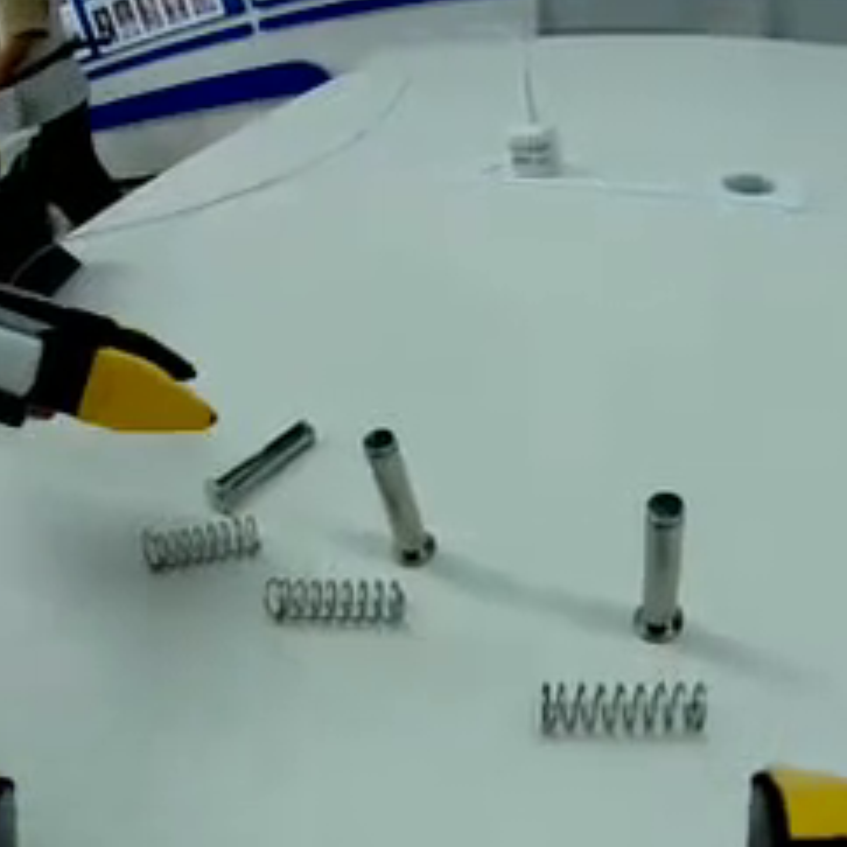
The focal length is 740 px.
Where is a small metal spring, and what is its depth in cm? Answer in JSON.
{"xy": [295, 596], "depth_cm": 27.5}
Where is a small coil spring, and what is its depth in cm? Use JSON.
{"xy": [593, 708], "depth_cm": 21.5}
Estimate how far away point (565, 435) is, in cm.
31.8
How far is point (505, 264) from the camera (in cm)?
45.1
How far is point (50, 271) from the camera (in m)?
0.643
